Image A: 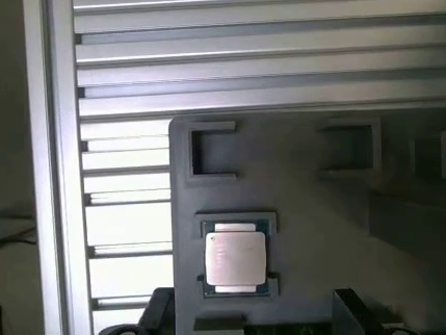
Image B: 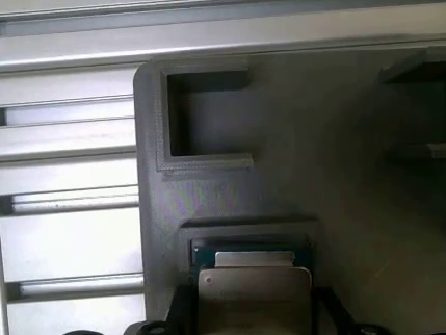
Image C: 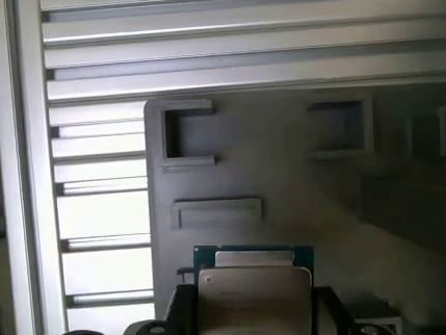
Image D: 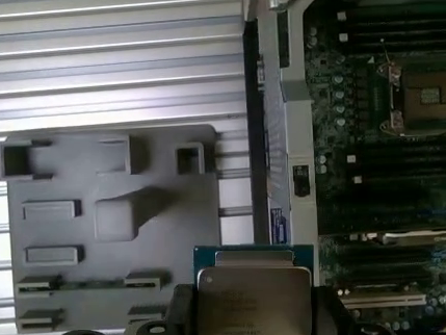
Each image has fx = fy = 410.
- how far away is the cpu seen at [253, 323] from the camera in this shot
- 0.136 m.
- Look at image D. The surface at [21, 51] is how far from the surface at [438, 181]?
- 0.446 m.
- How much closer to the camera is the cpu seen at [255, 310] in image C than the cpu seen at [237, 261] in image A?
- 0.145 m.
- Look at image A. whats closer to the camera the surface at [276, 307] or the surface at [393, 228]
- The surface at [393, 228].
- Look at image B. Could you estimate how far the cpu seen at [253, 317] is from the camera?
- 0.138 m.
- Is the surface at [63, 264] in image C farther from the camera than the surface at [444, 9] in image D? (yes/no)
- No.
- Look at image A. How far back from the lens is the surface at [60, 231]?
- 0.308 m.
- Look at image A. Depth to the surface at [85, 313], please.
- 0.304 m.
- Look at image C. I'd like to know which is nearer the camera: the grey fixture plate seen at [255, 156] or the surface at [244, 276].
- The surface at [244, 276].
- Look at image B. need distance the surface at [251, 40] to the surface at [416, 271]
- 0.124 m.
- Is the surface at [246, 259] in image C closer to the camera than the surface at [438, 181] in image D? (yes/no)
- Yes.
